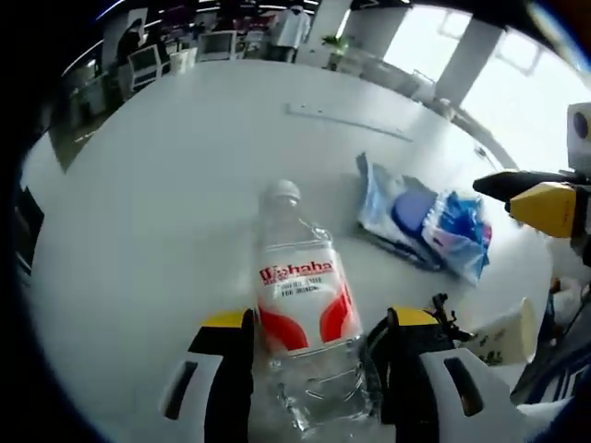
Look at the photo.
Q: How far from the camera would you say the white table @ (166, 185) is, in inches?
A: 6.3 inches
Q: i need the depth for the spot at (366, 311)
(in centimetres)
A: 14.5 centimetres
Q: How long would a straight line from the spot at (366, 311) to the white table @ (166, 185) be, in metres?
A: 0.228 metres
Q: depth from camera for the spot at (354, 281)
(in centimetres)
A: 15.8 centimetres
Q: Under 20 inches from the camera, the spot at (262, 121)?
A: yes
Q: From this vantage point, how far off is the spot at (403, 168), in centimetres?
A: 29.0 centimetres
